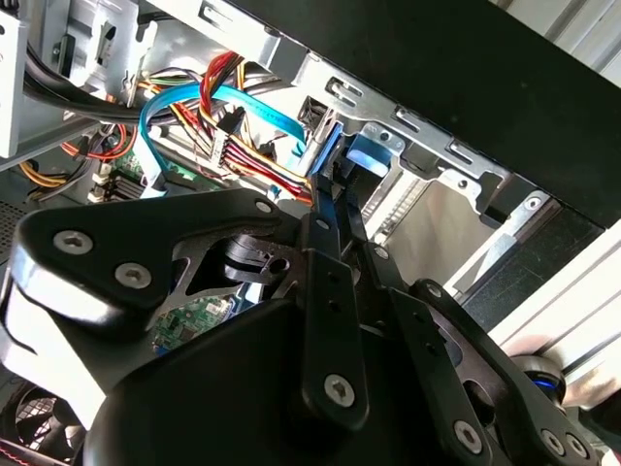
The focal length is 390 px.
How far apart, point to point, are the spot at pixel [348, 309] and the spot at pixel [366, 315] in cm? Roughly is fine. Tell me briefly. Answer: About 2 cm, straight-line.
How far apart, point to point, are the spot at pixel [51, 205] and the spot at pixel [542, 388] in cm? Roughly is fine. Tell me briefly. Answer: About 50 cm, straight-line.
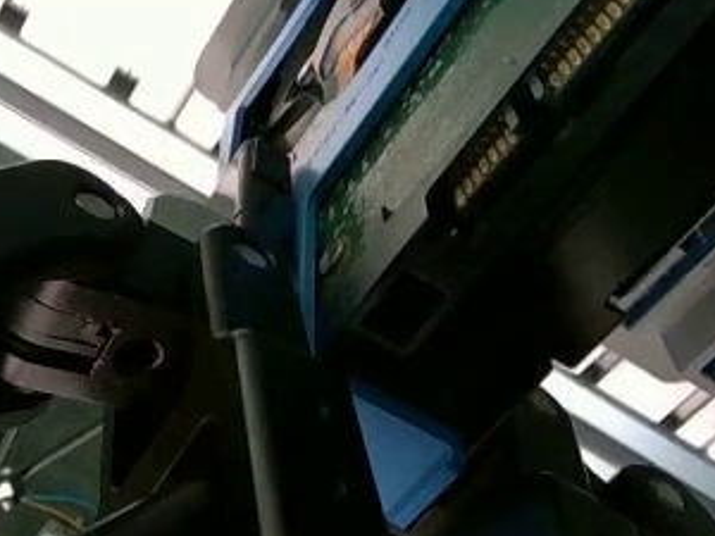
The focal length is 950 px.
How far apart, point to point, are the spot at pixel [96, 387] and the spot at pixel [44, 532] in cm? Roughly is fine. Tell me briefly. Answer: About 157 cm, straight-line.
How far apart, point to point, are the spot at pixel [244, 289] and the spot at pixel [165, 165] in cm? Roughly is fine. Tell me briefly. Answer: About 22 cm, straight-line.
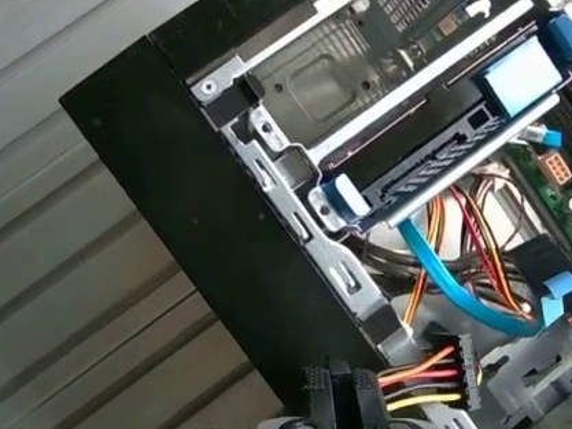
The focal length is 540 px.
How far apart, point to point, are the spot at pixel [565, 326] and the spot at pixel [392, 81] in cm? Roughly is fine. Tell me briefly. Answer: About 18 cm, straight-line.
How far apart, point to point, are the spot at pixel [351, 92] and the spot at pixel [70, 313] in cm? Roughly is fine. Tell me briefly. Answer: About 23 cm, straight-line.
